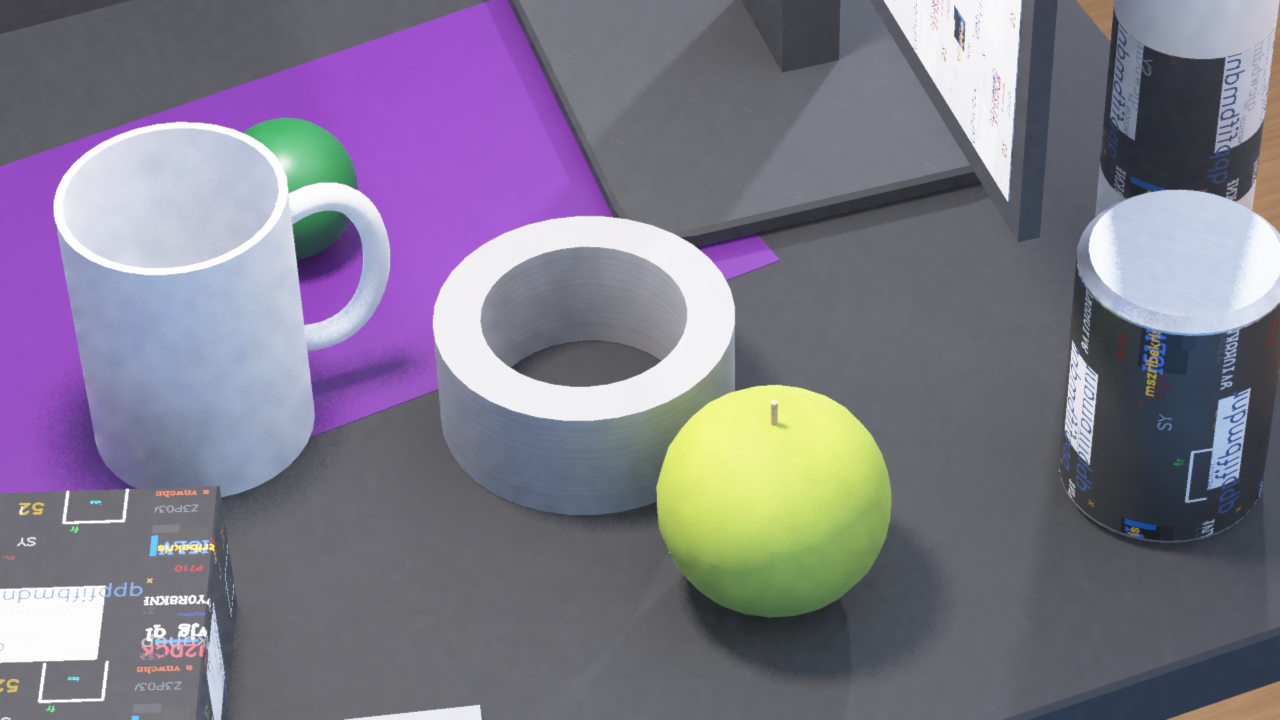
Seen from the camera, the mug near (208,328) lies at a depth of 1.22 m.
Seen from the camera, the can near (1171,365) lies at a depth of 1.19 m.
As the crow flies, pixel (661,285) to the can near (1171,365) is 0.21 m.
